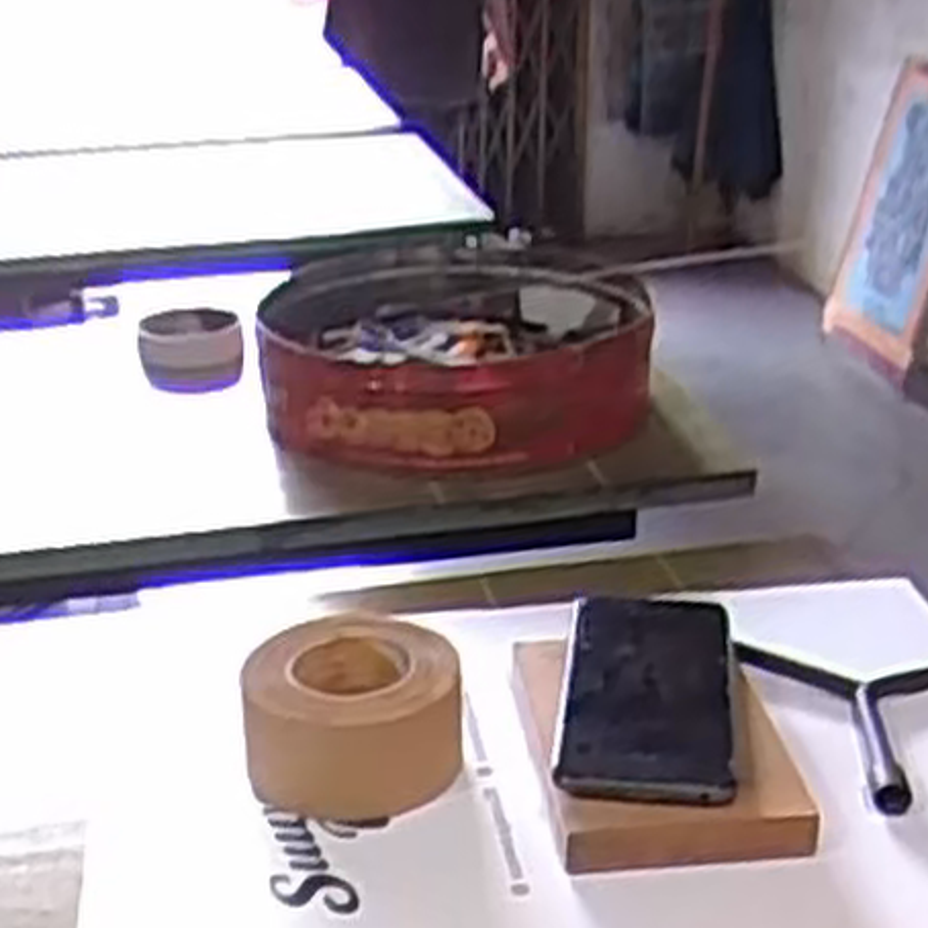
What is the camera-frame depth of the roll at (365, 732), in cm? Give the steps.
Edges: (241, 710), (463, 710)
Actual size across the view ≈ 9.7 cm
Size in pixels = 463 - 241 = 222 px
Focal length ≈ 1580 px
Depth = focal length * actual size / size in pixels = 1580 * 9.7 / 222 = 69.0 cm
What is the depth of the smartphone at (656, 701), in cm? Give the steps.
Edges: (644, 598), (645, 803)
Actual size across the view ≈ 9.0 cm
Size in pixels = sqrt((645 - 644)^2 + (803 - 598)^2) = 205 px
Depth = focal length * actual size / size in pixels = 1580 * 9.0 / 205 = 69.4 cm
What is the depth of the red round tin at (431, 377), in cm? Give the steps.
Edges: (257, 362), (651, 362)
Actual size across the view ≈ 27.0 cm
Size in pixels = 651 - 257 = 394 px
Depth = focal length * actual size / size in pixels = 1580 * 27.0 / 394 = 108.3 cm
